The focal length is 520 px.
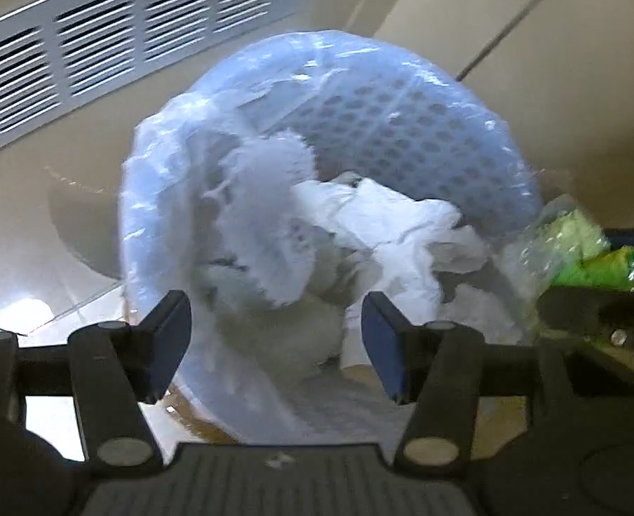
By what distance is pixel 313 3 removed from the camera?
26.0 centimetres

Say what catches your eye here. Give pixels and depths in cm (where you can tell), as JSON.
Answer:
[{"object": "pale blue perforated wastebasket", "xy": [440, 145], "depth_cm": 34.0}, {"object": "silver louvred vent", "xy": [69, 61], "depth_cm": 18.1}, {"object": "crumpled white paper napkin", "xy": [405, 229]}]

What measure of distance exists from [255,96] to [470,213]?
0.165 metres

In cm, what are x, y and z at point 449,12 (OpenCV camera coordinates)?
(8.8, -15.4, 30.2)

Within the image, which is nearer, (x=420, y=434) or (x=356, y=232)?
(x=420, y=434)

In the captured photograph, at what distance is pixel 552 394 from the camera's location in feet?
0.253

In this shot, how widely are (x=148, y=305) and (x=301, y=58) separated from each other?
0.160 meters

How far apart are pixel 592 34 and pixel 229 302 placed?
0.256m

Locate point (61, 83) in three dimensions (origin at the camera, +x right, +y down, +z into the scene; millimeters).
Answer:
(-107, -70, 190)

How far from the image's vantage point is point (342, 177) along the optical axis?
1.232 ft

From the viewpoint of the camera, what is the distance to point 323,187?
33.8cm

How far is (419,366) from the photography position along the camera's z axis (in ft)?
0.346

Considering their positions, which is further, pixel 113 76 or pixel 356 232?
pixel 356 232

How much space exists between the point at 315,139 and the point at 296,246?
81mm

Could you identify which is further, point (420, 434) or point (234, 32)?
point (234, 32)

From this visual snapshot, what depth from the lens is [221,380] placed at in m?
0.256

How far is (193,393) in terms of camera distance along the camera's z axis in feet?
0.759

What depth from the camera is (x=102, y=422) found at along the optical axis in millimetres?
70
